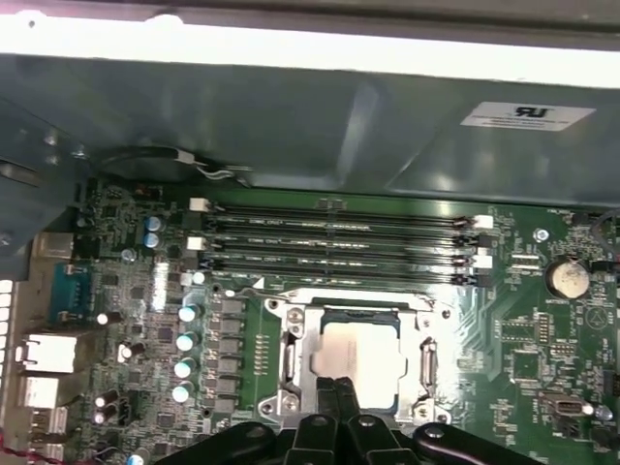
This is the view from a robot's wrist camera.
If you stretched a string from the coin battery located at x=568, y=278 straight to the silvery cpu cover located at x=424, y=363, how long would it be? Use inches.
Approx. 3.6 inches
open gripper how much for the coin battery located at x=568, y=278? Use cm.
Approx. 2.3 centimeters
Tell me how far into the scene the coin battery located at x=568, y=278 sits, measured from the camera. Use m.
Approx. 0.206 meters
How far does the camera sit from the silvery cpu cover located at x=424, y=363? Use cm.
Approx. 20.1 centimeters
